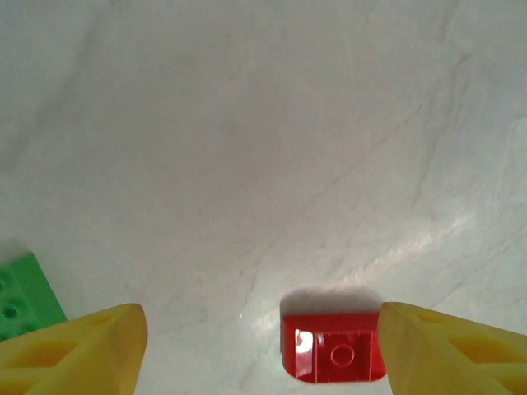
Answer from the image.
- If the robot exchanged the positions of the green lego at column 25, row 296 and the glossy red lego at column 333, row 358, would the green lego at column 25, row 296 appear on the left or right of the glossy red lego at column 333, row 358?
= right
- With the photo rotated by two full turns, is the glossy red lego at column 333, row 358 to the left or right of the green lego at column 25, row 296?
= right
